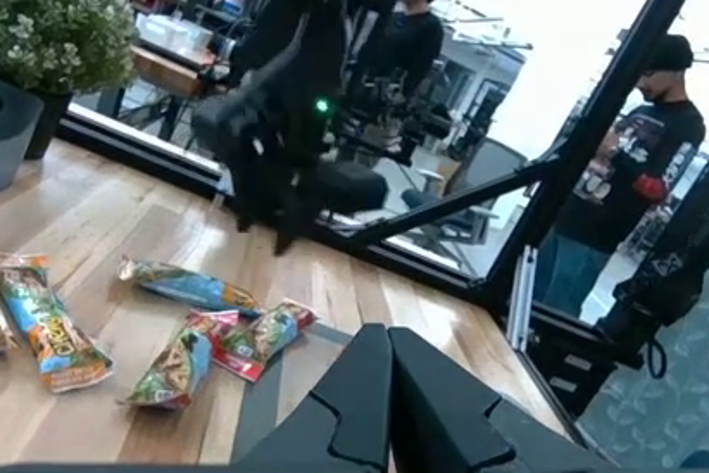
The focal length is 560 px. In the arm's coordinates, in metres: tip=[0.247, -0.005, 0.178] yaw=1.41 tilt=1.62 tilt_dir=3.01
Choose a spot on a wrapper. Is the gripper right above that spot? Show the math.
Wrapper: at (73, 365)
Where the gripper would land: below the image
Gap right in the image ≈ -0.118 m
Gap up in the image ≈ 0.201 m
Image right, in the arm's axes = (cos(yaw), sin(yaw)) = (cos(1.41), sin(1.41)) = (0.160, 0.987)
Image up, in the arm's axes = (-sin(yaw), cos(yaw)) = (-0.987, 0.160)
Move = gap right × image right + gap up × image up = -0.118 × (0.160, 0.987) + 0.201 × (-0.987, 0.160) = (-0.217, -0.084) m
New position = tip + move = (0.247, -0.005) + (-0.217, -0.084) = (0.030, -0.089) m
Length of the move = √((-0.217)² + (-0.084)²) = 0.233 m
Lined up (within 0.02 m)? 0.233 ≥ 0.02, so no
